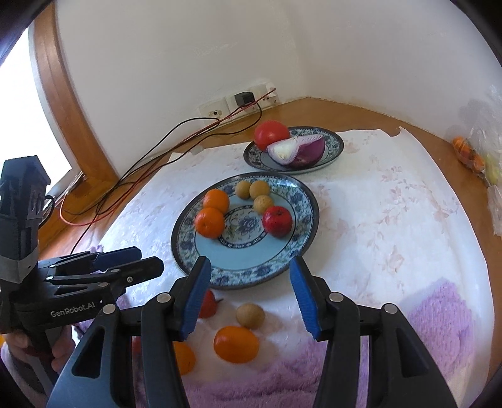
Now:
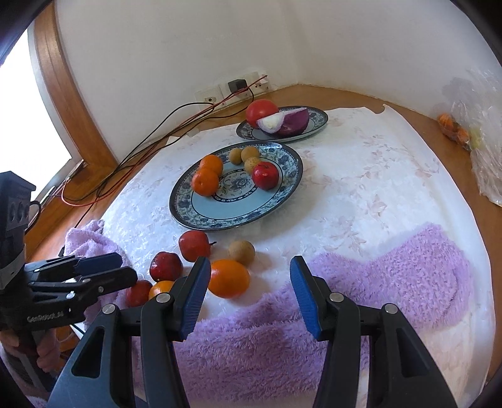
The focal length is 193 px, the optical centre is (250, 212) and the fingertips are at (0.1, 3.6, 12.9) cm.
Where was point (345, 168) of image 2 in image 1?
[362, 211]
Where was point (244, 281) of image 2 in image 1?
[253, 348]
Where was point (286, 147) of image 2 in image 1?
[299, 184]
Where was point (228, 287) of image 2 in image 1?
[235, 354]
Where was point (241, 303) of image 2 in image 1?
[249, 369]
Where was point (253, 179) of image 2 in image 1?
[262, 223]
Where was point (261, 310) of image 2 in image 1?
[271, 381]
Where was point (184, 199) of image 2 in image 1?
[186, 238]
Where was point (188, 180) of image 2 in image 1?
[190, 215]
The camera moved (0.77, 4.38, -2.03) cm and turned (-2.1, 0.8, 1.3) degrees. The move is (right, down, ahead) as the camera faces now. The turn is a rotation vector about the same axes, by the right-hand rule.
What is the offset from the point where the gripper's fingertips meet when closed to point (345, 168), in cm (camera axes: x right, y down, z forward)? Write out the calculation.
Match in image 1: (362, 211)
Lens distortion: too large to triangulate
Estimated depth ~ 21.7 cm
Right of the camera ~ 11.9 cm
Down from the camera ~ -5.4 cm
From the fingertips = (right, down, depth) - fingertips = (11.9, -5.4, 21.7) - (0.1, 3.6, 12.9) = (11.8, -9.0, 8.8) cm
Would the fingertips close on that exact spot? no
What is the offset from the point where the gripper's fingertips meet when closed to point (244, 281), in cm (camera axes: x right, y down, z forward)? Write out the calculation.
Match in image 1: (253, 348)
Lens distortion: too large to triangulate
Estimated depth ~ 13.6 cm
Right of the camera ~ -0.4 cm
Down from the camera ~ 5.1 cm
From the fingertips = (right, down, depth) - fingertips = (-0.4, 5.1, 13.6) - (0.1, 3.6, 12.9) = (-0.5, 1.5, 0.7) cm
Would the fingertips close on that exact spot? maybe
